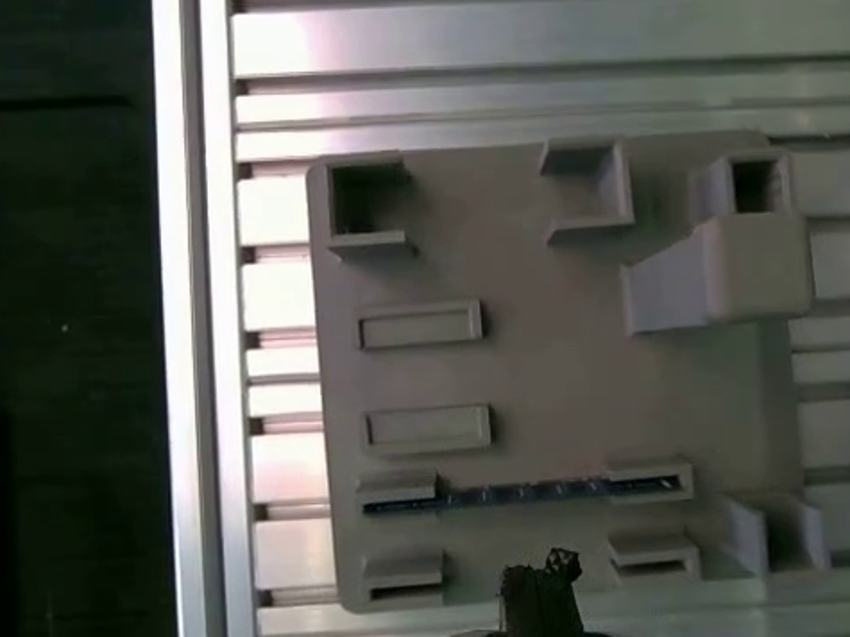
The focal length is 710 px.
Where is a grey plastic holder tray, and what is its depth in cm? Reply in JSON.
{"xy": [543, 380], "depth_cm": 32.3}
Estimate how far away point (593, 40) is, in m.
0.335
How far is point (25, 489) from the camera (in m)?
1.104
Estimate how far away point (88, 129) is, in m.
1.125
